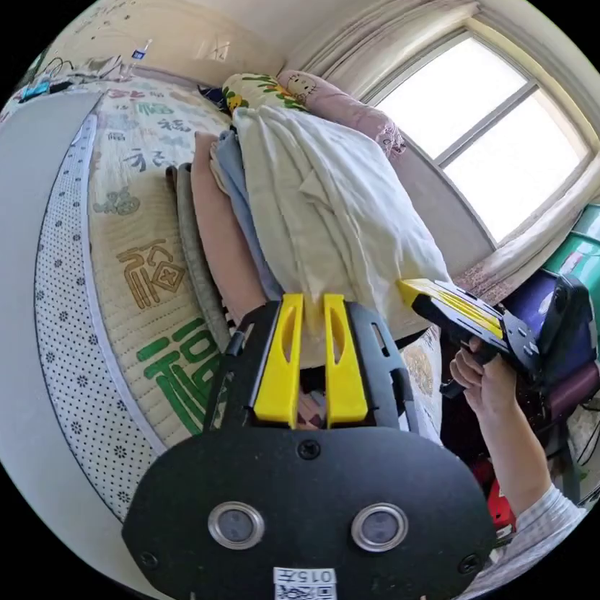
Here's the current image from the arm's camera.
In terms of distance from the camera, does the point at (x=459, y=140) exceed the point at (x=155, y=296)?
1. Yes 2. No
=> 1
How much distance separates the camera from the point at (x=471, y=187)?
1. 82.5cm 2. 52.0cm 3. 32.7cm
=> 1
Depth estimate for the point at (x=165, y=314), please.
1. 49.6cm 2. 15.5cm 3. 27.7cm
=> 2
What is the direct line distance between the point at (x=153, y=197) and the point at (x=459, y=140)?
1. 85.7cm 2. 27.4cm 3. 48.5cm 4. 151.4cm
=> 4
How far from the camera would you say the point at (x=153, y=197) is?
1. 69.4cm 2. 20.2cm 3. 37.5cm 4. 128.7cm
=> 2
